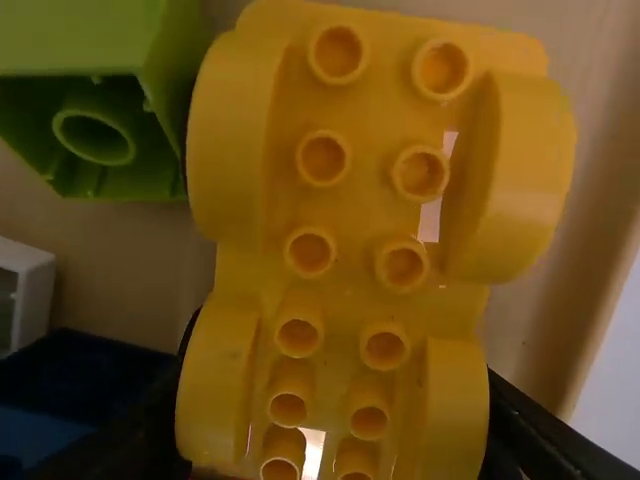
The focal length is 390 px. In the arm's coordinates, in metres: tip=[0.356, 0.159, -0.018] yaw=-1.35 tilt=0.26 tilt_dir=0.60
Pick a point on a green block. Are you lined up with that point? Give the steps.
Green block: pixel (166, 60)
Going straight down, the gripper lands at: (330, 385)
Offset right in the picture ≈ -0.023 m
Offset up in the picture ≈ 0.069 m
Picture right, in the arm's axes = (cos(yaw), sin(yaw)) = (cos(-1.35), sin(-1.35)) = (0.219, -0.976)
Picture up, in the arm's axes = (-sin(yaw), cos(yaw)) = (0.976, 0.219)
Move = offset right × picture right + offset up × picture up = -0.023 × (0.219, -0.976) + 0.069 × (0.976, 0.219) = (0.062, 0.038) m
Target = tip + move = (0.356, 0.159) + (0.062, 0.038) = (0.418, 0.197) m
Distance to move = √(0.062² + 0.038²) = 0.073 m
Lined up (within 0.02 m)? 0.073 ≥ 0.02, so no
